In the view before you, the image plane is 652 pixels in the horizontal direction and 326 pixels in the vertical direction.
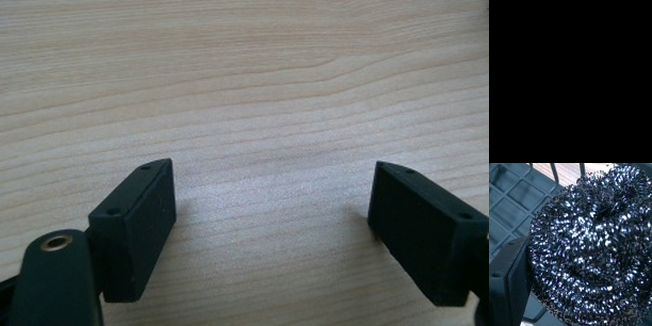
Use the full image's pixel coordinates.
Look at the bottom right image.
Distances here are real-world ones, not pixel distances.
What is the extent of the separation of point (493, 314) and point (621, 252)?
4.5 cm

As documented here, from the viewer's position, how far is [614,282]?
0.08 meters

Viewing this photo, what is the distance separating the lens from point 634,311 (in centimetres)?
8.0

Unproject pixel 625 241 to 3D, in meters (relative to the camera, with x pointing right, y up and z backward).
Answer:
(0.018, 0.001, -0.076)

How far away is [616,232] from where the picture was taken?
7.5cm

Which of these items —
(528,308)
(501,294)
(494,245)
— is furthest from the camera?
(494,245)

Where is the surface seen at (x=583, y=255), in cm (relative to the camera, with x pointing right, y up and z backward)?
(0.4, -0.3, -7.6)

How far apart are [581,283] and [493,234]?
131 mm

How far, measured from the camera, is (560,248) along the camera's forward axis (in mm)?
79

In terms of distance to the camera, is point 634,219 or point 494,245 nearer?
point 634,219

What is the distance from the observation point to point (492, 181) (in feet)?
0.65

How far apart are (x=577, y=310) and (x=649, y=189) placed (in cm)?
4.9

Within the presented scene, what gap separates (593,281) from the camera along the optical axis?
7.7cm

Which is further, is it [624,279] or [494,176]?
[494,176]

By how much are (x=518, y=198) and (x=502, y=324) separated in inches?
5.42

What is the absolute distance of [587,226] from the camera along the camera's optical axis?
78 mm

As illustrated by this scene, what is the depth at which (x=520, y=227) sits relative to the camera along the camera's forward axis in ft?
0.62
